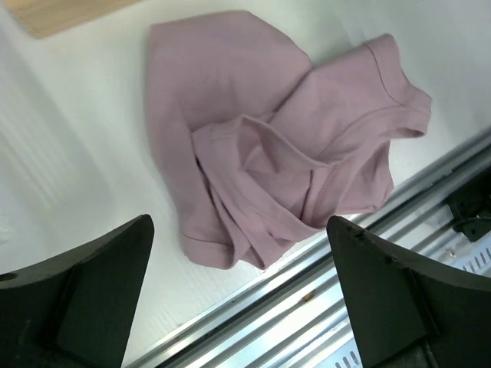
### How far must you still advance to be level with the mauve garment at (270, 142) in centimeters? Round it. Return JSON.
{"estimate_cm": 13}

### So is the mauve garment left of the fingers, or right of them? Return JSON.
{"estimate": "right"}

